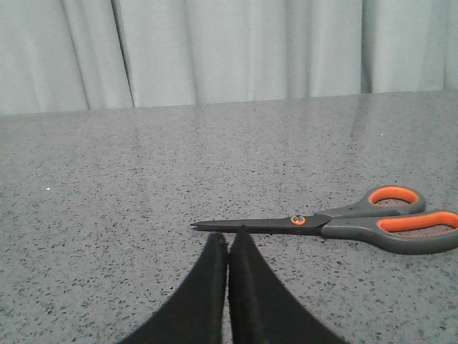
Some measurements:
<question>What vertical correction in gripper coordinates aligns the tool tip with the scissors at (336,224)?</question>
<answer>down by 2.5 in</answer>
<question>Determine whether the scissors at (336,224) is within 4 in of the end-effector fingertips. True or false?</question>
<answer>false</answer>
